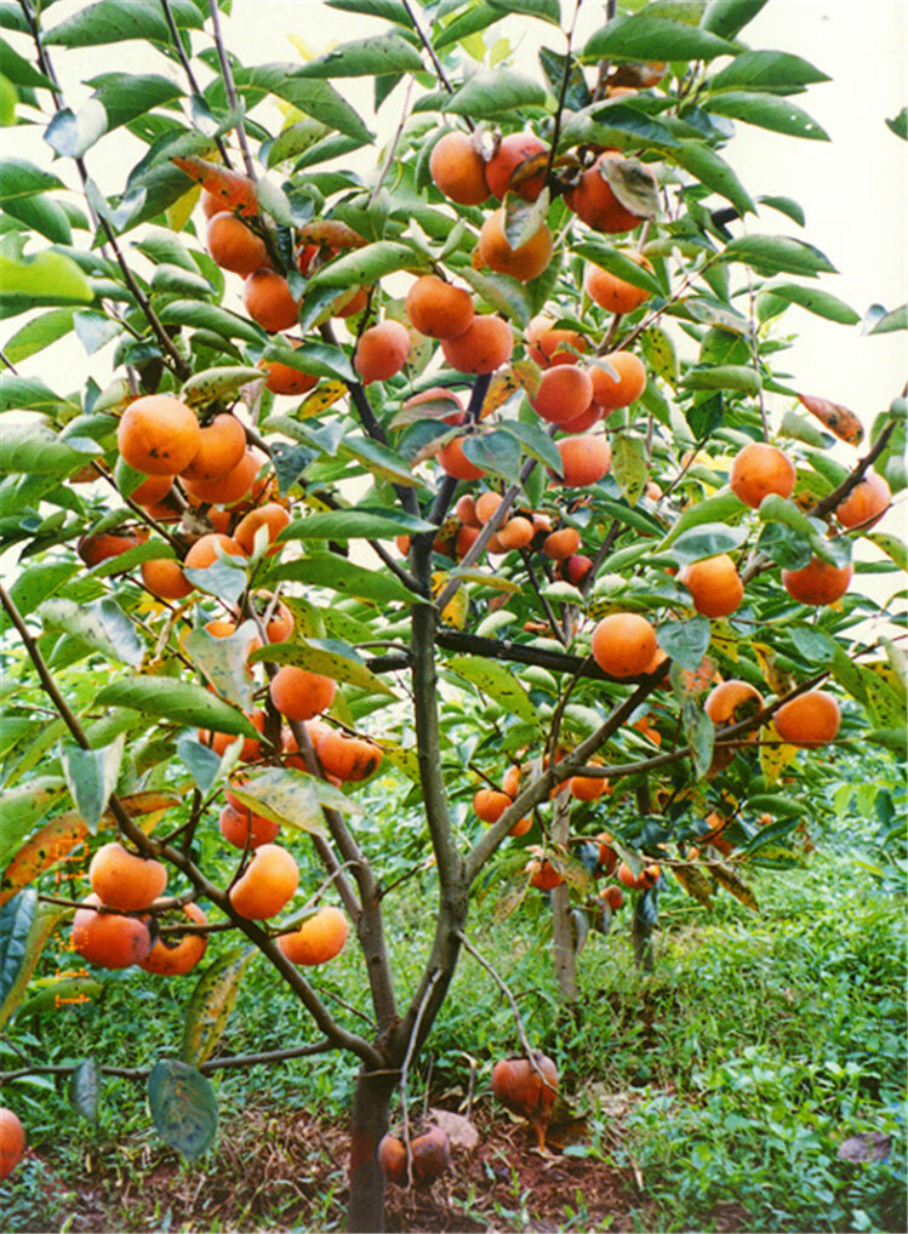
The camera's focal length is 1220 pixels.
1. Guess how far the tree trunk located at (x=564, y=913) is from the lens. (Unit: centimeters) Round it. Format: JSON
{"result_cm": 255}
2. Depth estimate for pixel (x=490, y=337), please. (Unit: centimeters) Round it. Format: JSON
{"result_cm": 129}
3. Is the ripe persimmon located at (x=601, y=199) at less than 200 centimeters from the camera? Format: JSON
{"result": true}
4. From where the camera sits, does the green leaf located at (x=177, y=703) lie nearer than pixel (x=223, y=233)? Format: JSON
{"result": true}
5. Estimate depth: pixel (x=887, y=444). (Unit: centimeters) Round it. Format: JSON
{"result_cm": 130}
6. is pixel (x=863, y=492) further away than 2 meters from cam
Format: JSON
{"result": false}
